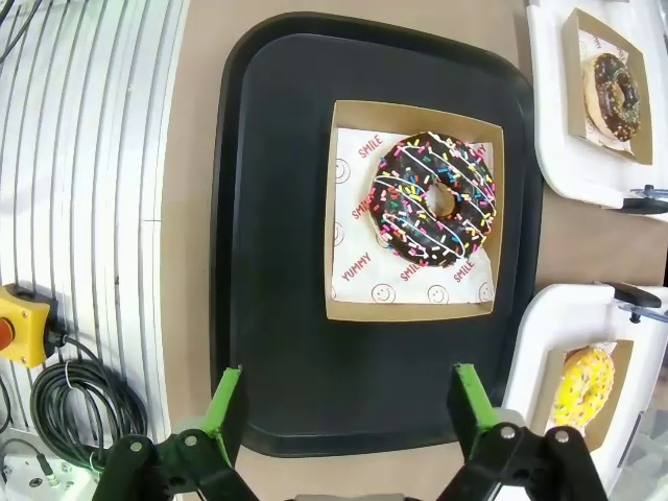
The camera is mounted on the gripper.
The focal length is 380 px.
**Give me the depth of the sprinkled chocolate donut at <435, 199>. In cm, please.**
25.3 centimetres.

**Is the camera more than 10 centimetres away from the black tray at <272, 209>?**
Yes.

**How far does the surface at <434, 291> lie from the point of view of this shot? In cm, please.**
28.3 centimetres.

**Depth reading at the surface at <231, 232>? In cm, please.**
26.1 centimetres.

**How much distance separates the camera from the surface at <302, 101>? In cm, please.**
25.9 centimetres.

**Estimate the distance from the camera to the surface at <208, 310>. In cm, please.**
26.4 centimetres.

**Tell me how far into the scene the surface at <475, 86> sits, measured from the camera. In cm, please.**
28.2 centimetres.

